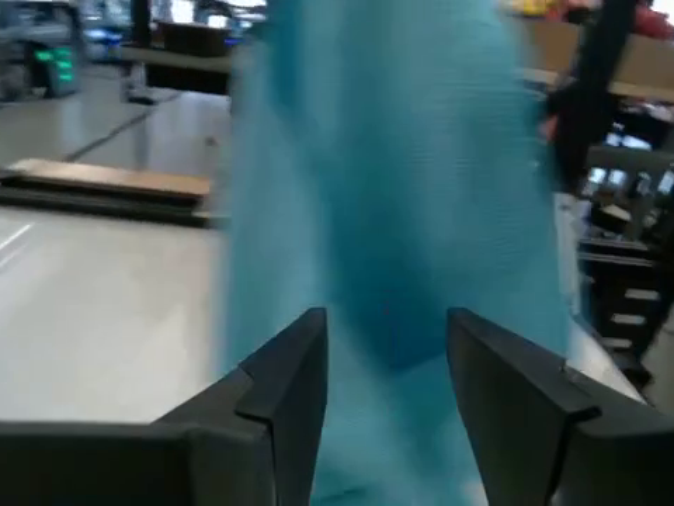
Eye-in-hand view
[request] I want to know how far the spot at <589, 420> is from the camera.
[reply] 5.8 cm
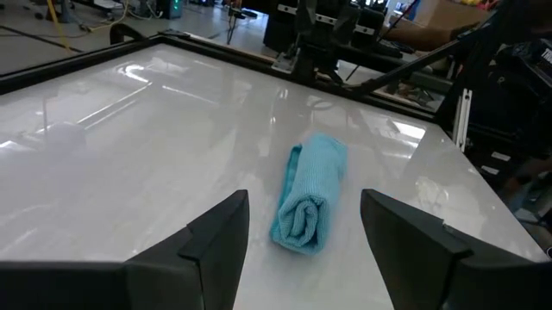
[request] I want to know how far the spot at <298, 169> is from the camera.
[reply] 29.6 cm
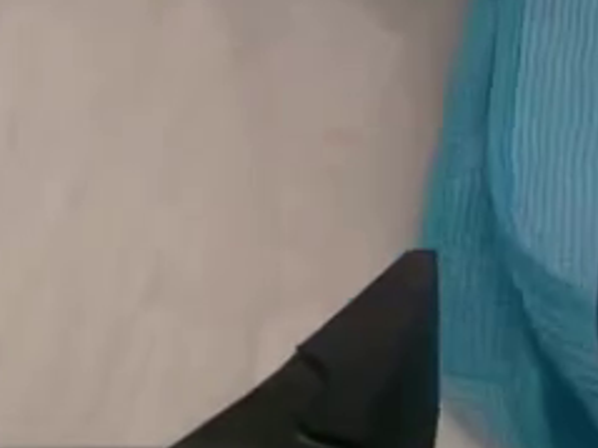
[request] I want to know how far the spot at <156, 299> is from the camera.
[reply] 16.8 cm
